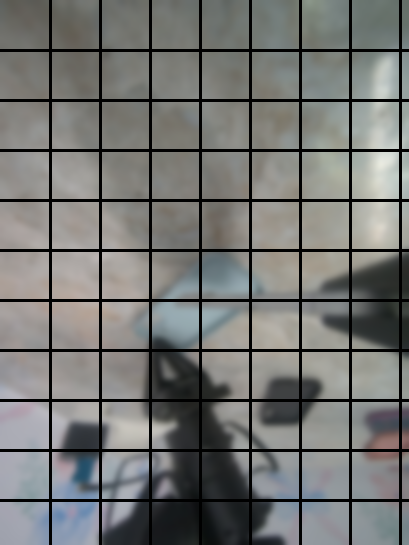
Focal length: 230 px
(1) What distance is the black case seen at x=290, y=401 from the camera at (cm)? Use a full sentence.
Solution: The distance from the camera to the black case seen at x=290, y=401 is 37.5 cm.
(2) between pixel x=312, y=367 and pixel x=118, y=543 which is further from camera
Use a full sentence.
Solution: Between pixel x=312, y=367 and pixel x=118, y=543, the one lying at greater depth is pixel x=312, y=367.
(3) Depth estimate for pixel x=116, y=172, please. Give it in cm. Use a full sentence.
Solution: The estimated depth of pixel x=116, y=172 from the camera is 19.1 cm.
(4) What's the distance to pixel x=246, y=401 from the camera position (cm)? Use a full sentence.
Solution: Pixel x=246, y=401 has a depth from the camera of 38.4 cm.
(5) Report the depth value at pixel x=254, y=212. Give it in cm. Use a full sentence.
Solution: The range from the camera to pixel x=254, y=212 is 20.3 cm.
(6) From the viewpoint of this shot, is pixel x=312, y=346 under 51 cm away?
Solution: yes
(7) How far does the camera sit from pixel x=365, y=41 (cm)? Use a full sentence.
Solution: The distance between the lens and pixel x=365, y=41 is 14.9 cm.
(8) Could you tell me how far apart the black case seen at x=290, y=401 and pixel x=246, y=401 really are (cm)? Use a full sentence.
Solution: The vector from the black case seen at x=290, y=401 to pixel x=246, y=401 has a length of 7.1 cm.
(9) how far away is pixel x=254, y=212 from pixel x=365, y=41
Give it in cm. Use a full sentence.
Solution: The straight-line distance between pixel x=365, y=41 and pixel x=254, y=212 is 10.5 cm.
